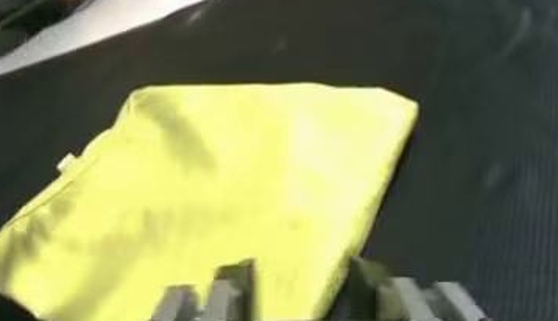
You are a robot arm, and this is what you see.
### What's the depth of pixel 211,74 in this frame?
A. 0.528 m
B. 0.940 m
A

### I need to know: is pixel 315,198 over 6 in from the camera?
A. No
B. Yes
B

